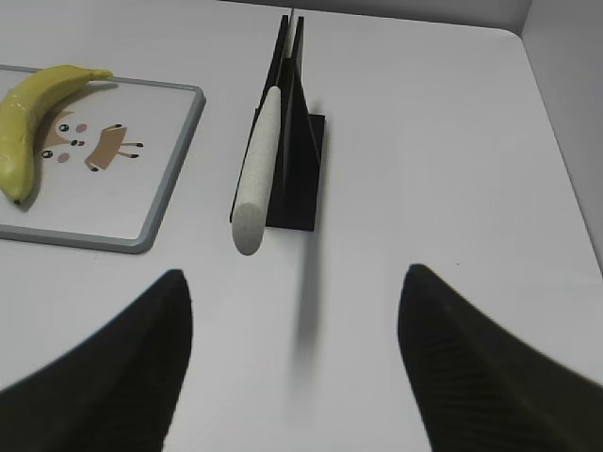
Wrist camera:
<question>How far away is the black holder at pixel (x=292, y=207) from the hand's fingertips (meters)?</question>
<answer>0.307 meters</answer>
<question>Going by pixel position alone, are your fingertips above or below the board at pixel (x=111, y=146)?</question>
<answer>Below</answer>
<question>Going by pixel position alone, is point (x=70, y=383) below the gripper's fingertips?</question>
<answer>Yes</answer>
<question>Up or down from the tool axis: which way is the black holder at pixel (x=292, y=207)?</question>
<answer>Down</answer>
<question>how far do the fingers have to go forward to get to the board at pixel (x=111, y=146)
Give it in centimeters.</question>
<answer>34.8 centimeters</answer>
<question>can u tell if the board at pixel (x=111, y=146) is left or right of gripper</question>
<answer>Left</answer>
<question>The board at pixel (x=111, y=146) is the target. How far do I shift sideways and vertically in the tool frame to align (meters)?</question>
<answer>Left 0.178 meters; down 0.061 meters</answer>
